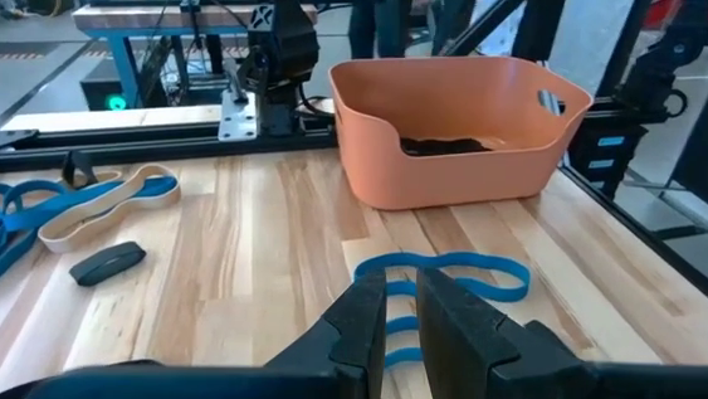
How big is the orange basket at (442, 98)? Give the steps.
True size ~ 25.2 cm
Edges: (339, 137), (579, 125)
Size in pixels = sqrt((579 - 339)**2 + (137 - 125)**2) = 240 px
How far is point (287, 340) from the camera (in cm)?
31.9
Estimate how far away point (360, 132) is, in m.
0.40
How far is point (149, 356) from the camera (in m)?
0.30
